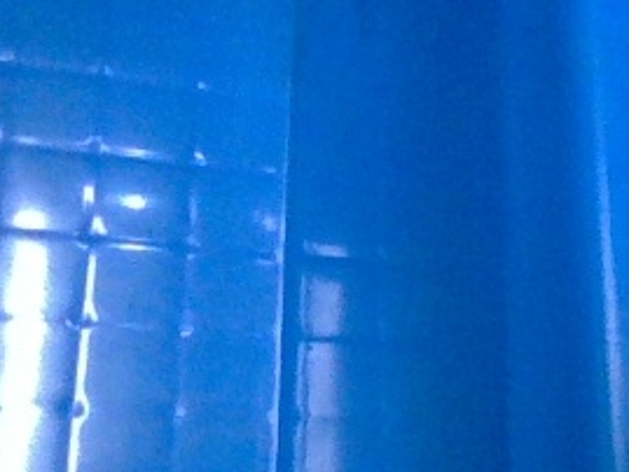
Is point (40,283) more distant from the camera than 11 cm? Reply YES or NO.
YES.

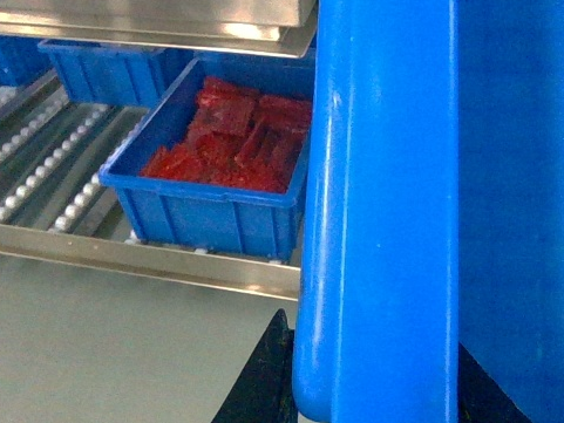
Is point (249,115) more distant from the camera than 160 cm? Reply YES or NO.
NO.

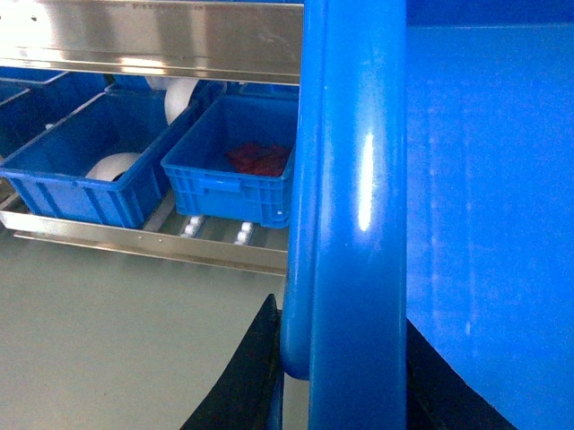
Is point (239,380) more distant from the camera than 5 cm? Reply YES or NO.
YES.

